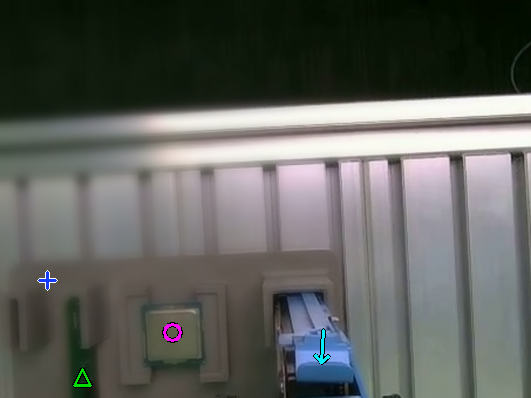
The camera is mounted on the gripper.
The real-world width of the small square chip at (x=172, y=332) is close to 35mm.
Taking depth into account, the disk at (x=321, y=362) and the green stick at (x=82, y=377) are 192mm apart.
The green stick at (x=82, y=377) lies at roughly 269mm from the camera.
